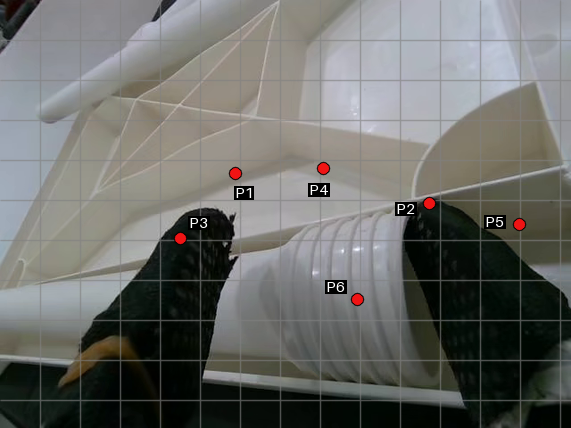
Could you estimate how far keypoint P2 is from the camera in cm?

8.7

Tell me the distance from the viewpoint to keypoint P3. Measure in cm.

7.7

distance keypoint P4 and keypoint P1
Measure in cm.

5.0

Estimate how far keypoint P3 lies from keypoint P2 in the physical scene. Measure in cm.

5.8

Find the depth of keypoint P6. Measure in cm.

8.2

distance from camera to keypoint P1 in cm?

18.1

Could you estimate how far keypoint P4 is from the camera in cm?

15.1

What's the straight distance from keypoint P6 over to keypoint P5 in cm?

4.7

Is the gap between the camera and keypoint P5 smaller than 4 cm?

no

